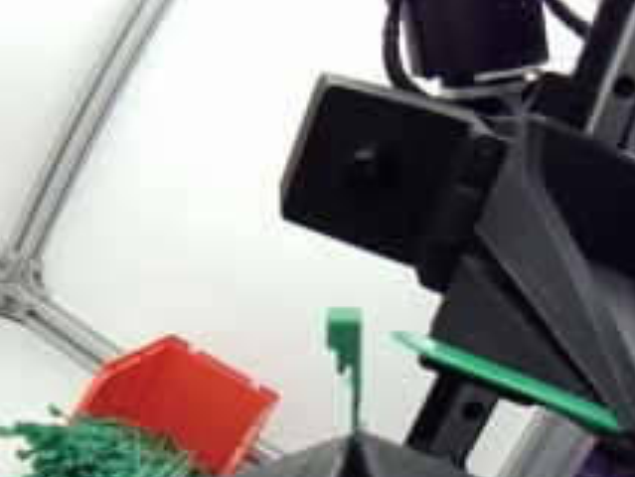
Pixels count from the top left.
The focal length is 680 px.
Of point [19, 43] and point [189, 93], the one nearer the lens is point [19, 43].
Along the camera's viewing axis, point [111, 424] is 55.5 cm out.
Point [254, 4] sits 86.4 cm from the camera.
Of point [293, 1] and point [231, 374], the more remote from the camera is point [293, 1].
Point [189, 93] and point [81, 326] sit about 34.5 cm from each other.
As far as I can tell, point [81, 326] is 87.8 cm from the camera.
